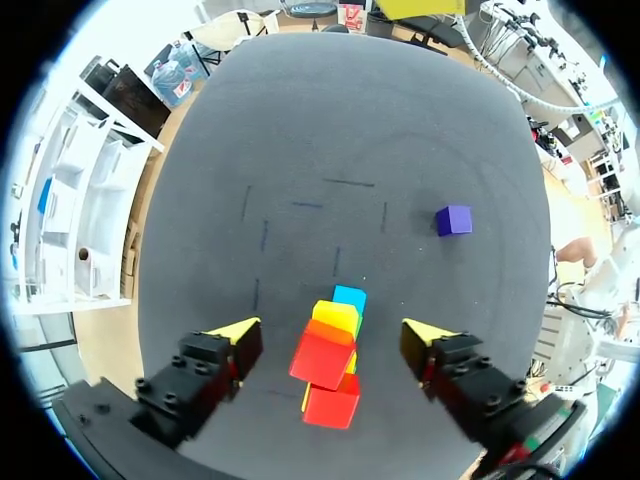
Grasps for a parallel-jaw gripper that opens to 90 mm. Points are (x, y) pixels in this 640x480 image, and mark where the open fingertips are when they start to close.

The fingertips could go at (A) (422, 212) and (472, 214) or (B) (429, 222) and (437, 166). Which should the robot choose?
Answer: A

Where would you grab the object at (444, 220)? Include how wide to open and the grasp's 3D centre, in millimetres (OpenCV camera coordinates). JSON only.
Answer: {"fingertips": [[446, 256], [453, 194]], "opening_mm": 77, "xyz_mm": [144, -24, 220]}

